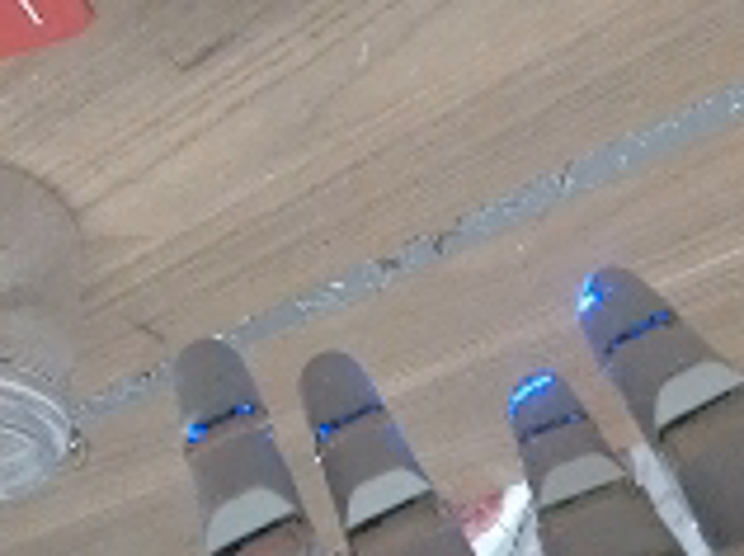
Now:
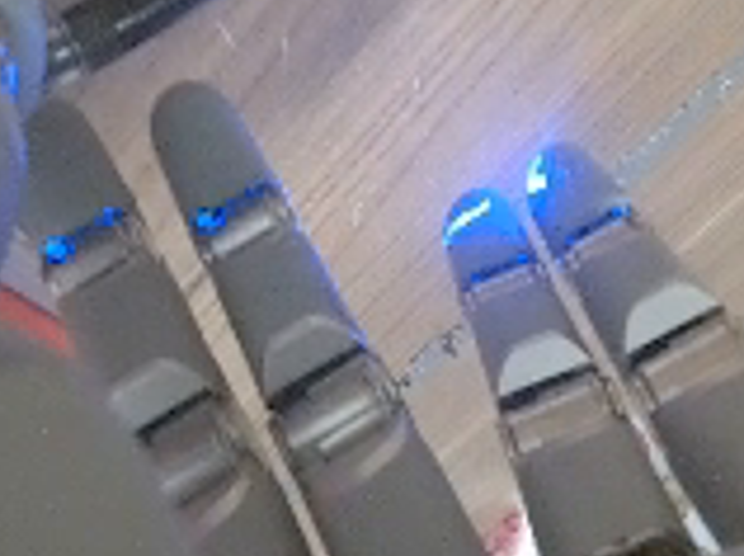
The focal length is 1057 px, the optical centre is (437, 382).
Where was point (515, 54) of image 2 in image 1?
out of view
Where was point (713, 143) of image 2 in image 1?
[724, 166]
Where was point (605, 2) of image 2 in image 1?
out of view
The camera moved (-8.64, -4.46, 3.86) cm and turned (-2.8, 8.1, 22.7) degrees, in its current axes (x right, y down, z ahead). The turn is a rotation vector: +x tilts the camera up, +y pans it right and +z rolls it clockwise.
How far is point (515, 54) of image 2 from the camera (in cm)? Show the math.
Same point in image 1: out of view, so can't triangulate
Estimated depth ≈ 26.6 cm
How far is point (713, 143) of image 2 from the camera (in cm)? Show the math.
Same point in image 1: (724, 166)
Lens distortion: small, but non-square pixels can throw off triangulation
Estimated depth ≈ 37.8 cm
